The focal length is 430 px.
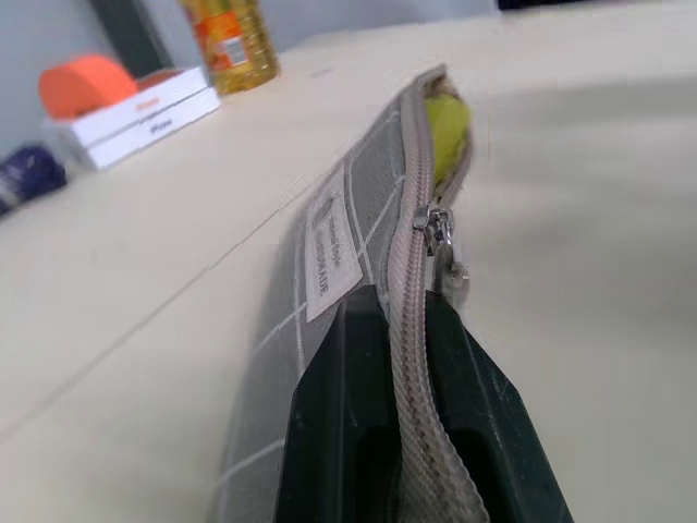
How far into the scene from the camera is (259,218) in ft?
0.978

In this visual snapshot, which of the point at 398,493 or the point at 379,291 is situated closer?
the point at 398,493

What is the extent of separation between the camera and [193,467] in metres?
0.157

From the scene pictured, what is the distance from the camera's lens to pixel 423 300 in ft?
0.247

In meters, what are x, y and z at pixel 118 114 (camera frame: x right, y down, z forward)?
(-0.259, -0.169, 0.483)

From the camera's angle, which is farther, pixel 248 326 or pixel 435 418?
pixel 248 326

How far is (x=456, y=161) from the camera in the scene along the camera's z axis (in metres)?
0.135

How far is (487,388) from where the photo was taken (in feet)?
0.211

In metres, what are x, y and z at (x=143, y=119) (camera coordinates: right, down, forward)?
(-0.240, -0.170, 0.503)

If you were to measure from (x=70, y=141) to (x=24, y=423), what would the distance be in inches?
15.16

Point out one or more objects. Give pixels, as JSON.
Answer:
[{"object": "yellow highlighter", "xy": [443, 121]}]

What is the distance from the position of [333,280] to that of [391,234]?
0.033 m

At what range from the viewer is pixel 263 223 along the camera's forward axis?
0.292m

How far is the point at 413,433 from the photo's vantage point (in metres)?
0.060

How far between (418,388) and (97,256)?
32.0cm

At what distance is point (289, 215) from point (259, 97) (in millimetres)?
335

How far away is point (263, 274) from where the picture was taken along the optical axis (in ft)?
0.808

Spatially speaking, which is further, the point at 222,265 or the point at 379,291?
the point at 222,265
